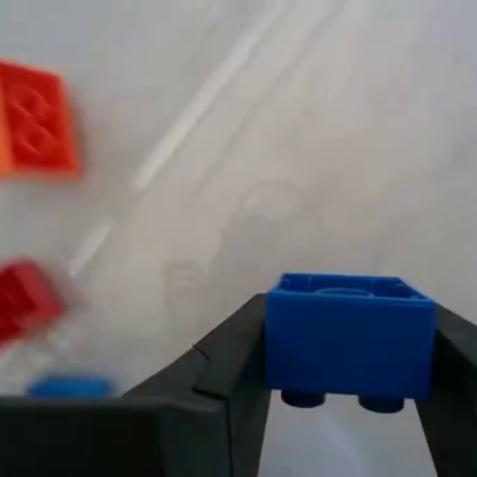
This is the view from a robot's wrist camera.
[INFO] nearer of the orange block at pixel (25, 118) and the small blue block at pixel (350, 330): the small blue block
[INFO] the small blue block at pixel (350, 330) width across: 3.2 centimetres
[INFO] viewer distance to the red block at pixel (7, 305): 18.6 centimetres
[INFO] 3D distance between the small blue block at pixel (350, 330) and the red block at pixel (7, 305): 17.2 centimetres
